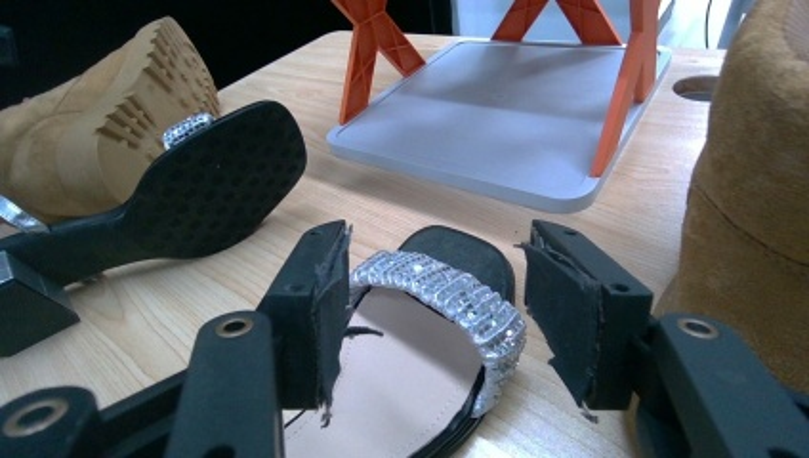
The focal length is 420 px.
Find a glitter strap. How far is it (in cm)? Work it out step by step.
Pixel: (411, 271)
Opposite edges: (384, 252), (508, 376)
Span in the image = sqrt((508 - 384)**2 + (376 - 252)**2) = 175 px
True span ~ 8.5 cm
Distance from the camera = focal length * true span / span in the image = 420 * 8.5 / 175 = 20.4 cm
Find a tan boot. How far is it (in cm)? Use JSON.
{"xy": [82, 132], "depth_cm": 30.8}
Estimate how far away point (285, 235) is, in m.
0.31
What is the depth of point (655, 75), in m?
0.33
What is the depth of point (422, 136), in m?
0.36
